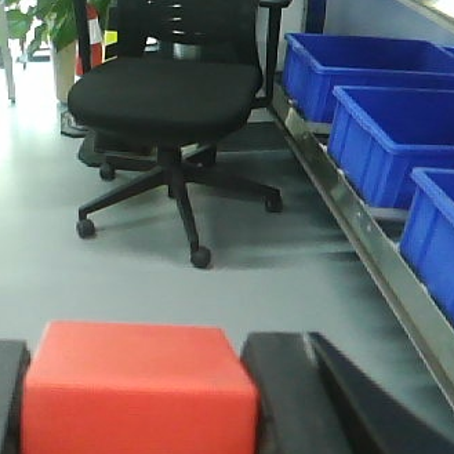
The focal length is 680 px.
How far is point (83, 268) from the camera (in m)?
1.918
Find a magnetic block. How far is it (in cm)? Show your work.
Position in the image: (138, 411)
Edges: (22, 435), (254, 435)
Size in pixels = 254 - 22 = 232 px
Physical size ~ 3.1 cm
Distance = focal length * physical size / size in pixels = 680 * 3.1 / 232 = 9.1 cm
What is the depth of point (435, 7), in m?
1.103
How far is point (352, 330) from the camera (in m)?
1.658
